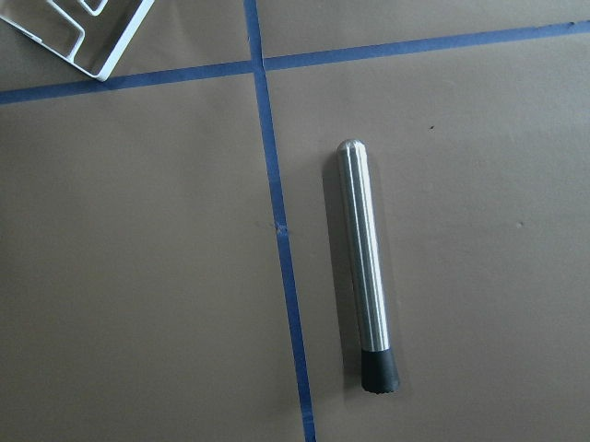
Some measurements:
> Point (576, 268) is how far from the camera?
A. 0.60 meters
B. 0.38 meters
B. 0.38 meters
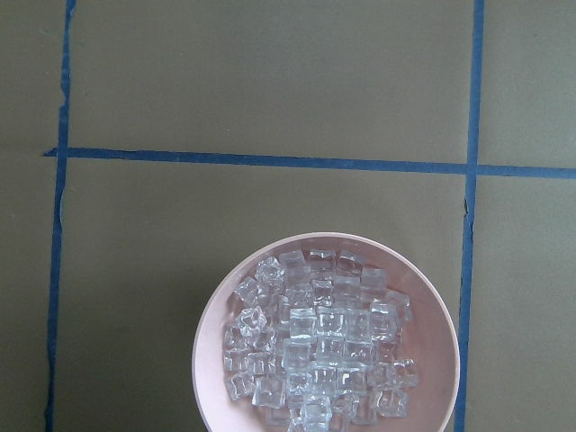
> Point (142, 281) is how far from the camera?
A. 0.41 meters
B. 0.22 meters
A. 0.41 meters
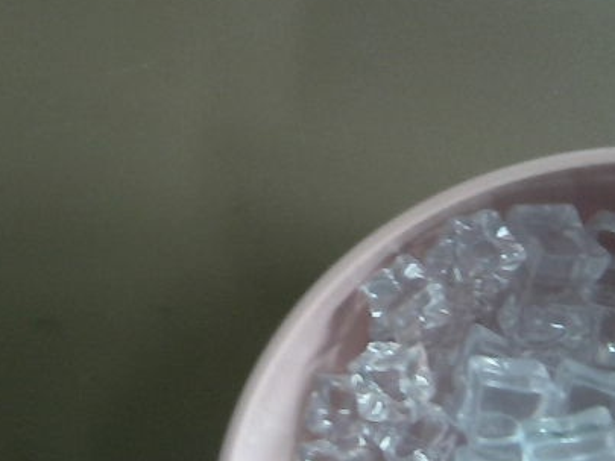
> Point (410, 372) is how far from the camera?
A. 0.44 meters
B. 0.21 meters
B. 0.21 meters
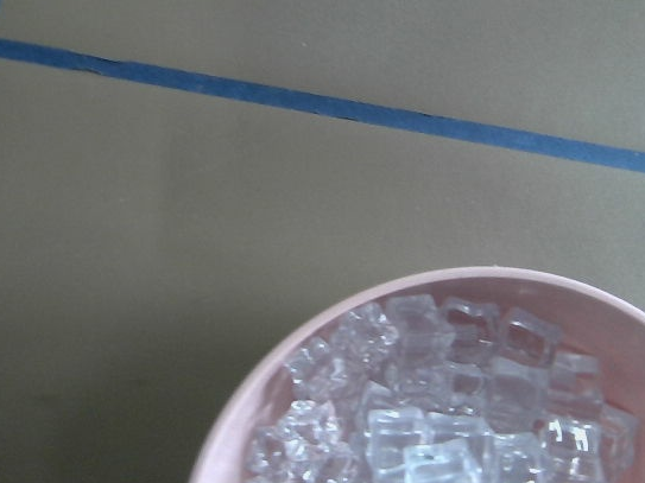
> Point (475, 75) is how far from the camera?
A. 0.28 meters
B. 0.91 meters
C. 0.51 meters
A. 0.28 meters
